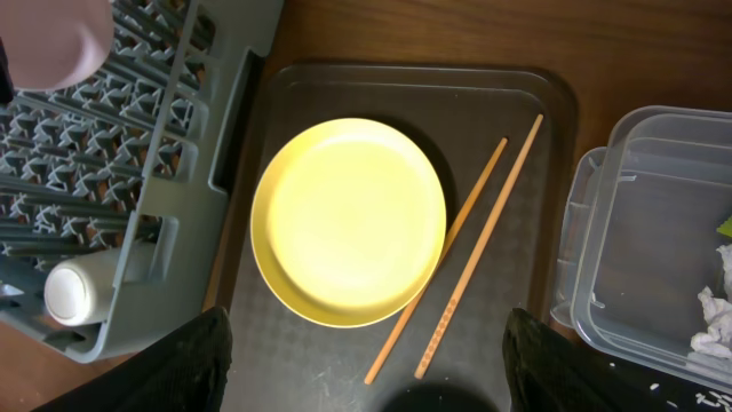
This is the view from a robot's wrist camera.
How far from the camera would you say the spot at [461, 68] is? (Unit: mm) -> About 330 mm
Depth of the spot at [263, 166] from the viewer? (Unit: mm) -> About 385 mm
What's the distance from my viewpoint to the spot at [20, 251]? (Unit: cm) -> About 36.7 cm
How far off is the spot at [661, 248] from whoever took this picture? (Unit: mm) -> About 266 mm
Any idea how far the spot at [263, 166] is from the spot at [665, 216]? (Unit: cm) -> About 34.7 cm
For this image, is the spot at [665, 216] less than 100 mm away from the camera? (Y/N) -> N
